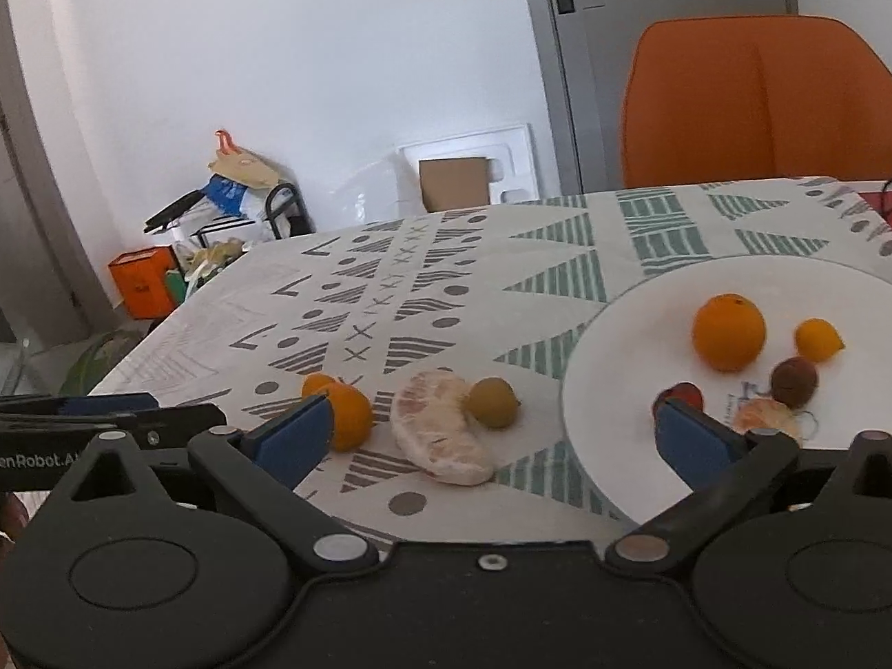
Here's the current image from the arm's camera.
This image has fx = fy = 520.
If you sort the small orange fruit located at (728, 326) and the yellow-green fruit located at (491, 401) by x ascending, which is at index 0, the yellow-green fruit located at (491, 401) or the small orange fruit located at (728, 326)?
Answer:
the yellow-green fruit
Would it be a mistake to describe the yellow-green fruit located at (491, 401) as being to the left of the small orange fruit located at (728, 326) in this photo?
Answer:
no
